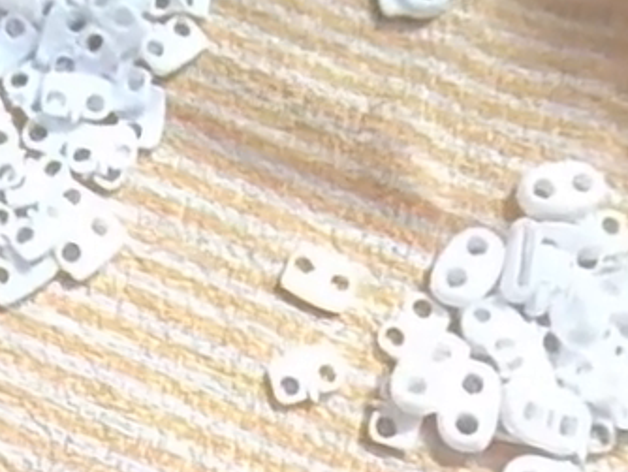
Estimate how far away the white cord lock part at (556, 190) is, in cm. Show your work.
Edges: (514, 190), (610, 190)
Actual span ≈ 2.5 cm
Span in the image = 610 - 514 = 96 px
Focal length ≈ 1130 px
Distance = focal length · actual span / span in the image = 1130 · 2.5 / 96 = 29.4 cm
